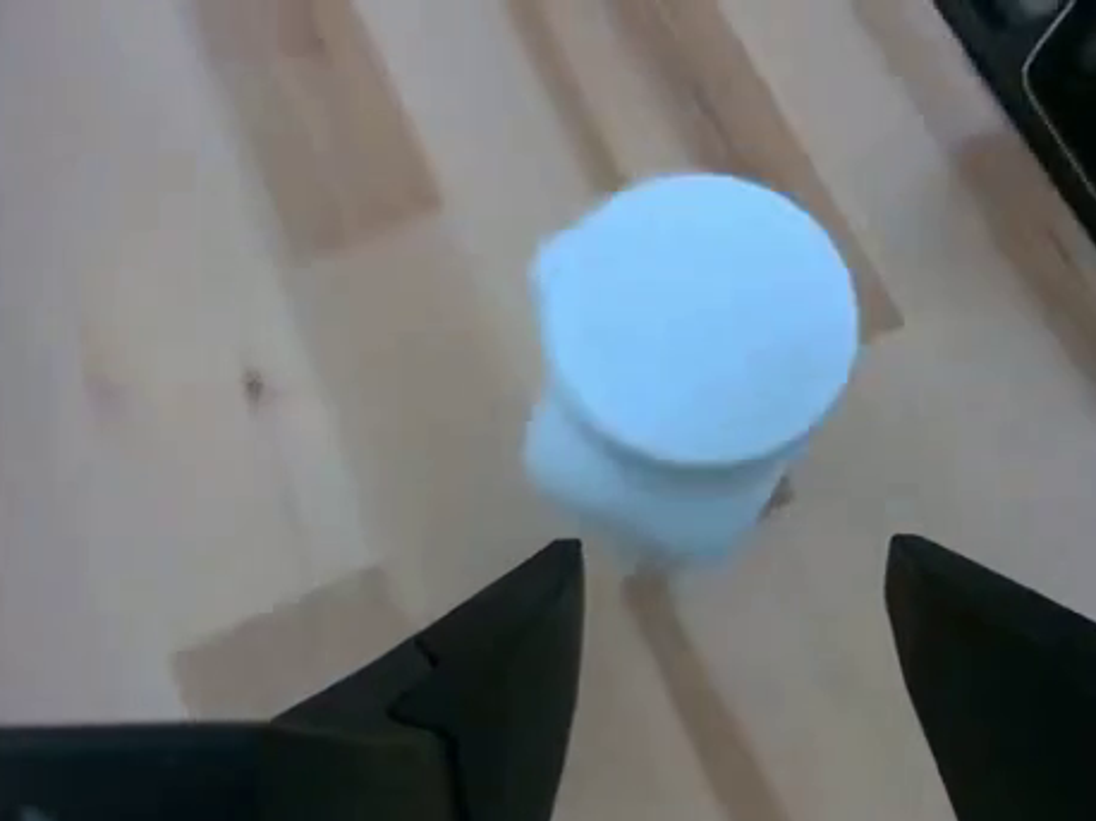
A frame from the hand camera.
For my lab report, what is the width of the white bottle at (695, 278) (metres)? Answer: 0.039 m
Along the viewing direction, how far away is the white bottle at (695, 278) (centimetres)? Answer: 9.4 cm
